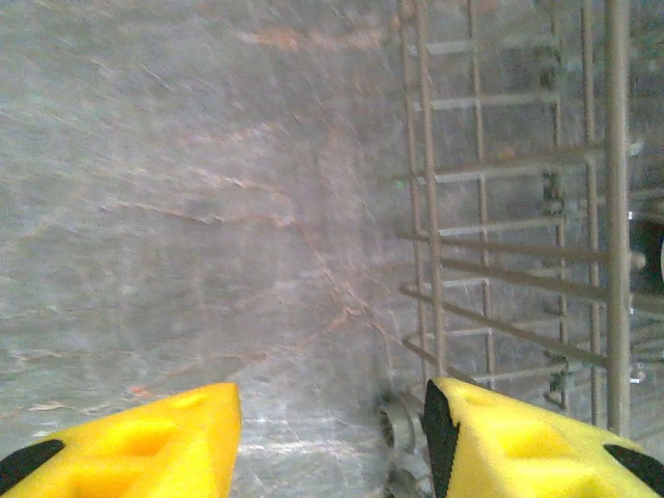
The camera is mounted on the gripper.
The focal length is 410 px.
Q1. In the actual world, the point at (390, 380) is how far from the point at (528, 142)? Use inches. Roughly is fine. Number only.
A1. 7

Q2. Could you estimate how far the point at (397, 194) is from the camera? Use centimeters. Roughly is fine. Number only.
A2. 26

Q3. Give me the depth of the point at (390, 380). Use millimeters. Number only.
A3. 263

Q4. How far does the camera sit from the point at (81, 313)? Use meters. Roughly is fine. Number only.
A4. 0.21

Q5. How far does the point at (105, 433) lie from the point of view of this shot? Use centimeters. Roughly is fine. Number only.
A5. 7

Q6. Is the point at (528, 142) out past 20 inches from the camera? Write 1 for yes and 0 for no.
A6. 0

